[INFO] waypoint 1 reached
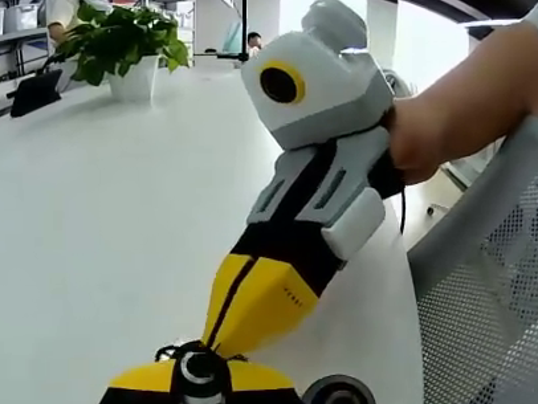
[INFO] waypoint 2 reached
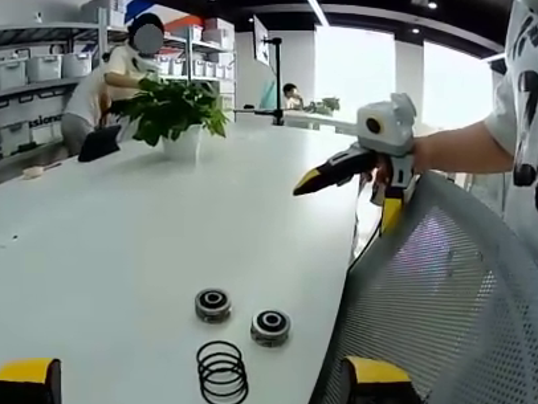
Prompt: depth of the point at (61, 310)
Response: 261mm.

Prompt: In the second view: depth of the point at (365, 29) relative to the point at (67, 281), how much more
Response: 3876mm.

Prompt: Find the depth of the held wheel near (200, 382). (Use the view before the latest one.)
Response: 102mm.

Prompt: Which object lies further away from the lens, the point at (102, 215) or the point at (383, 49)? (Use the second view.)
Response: The point at (383, 49).

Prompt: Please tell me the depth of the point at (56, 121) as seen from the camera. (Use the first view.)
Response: 533mm.

